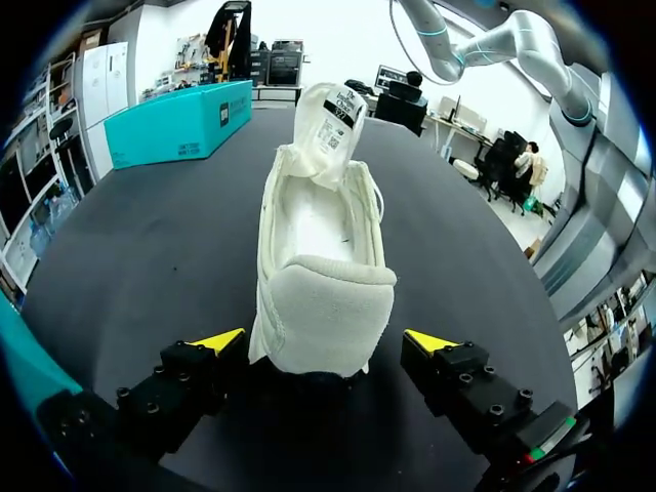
Depth check: which is nearer the camera, point column 157, row 235 or point column 442, row 96?
Point column 157, row 235, it seems.

Using depth, how far is point column 442, row 96 from point column 157, row 235?
roughly 3770 mm

How far does point column 419, row 123 lie from the point of view of this shot?
It's about 1675 mm away.

Let me know whether point column 178, row 291 is farther from the camera than 360 mm.
No

Compared to point column 432, row 421, how much farther from the lens is point column 480, row 126?
2483 mm farther.

How far away does point column 220, row 85 sit from the point where this was shot?
Depth: 489 mm.

How far do you reckon point column 432, row 421 is from point column 419, row 123?
About 2222 mm, straight-line.

